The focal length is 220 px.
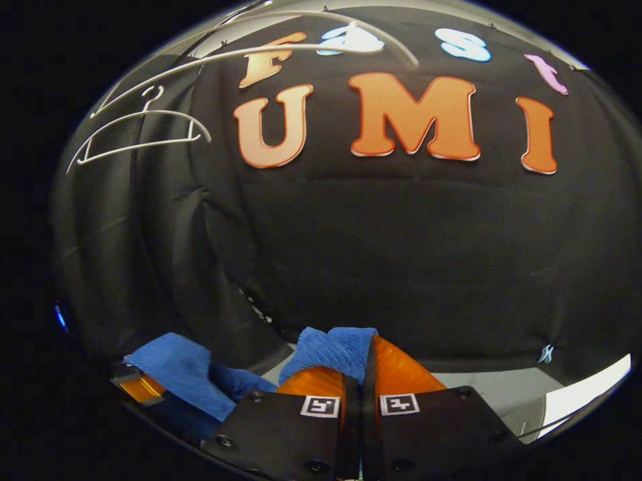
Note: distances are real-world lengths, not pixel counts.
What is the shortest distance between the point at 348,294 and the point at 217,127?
2.861ft

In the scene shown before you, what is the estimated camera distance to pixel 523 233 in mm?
439

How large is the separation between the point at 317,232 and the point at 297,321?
512 millimetres

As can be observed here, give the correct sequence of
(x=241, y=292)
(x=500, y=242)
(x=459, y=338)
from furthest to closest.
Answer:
(x=241, y=292), (x=459, y=338), (x=500, y=242)

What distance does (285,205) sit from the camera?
0.688m

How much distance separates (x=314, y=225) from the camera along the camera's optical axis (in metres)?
0.680

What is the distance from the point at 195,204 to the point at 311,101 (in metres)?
0.588

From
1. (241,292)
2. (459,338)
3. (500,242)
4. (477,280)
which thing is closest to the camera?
(500,242)

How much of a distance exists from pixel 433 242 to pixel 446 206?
12.8 centimetres

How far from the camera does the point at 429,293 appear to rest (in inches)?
25.09

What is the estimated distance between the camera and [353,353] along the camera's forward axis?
0.335ft

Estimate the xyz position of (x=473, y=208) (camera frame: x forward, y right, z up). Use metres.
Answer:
(0.488, 0.426, 0.110)

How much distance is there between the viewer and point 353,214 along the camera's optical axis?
62.0cm

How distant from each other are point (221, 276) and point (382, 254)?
667 millimetres

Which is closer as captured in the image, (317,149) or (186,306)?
(317,149)

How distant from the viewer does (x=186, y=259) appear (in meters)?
0.721

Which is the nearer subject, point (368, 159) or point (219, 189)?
point (368, 159)

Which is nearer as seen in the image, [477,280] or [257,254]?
[477,280]

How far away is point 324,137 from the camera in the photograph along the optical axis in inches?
21.79

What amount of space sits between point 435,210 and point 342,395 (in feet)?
1.917

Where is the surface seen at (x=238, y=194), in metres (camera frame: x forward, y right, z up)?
(0.751, -0.317, 0.197)

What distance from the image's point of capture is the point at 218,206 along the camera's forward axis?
29.77 inches

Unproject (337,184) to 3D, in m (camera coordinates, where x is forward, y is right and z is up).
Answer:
(0.599, 0.044, 0.184)
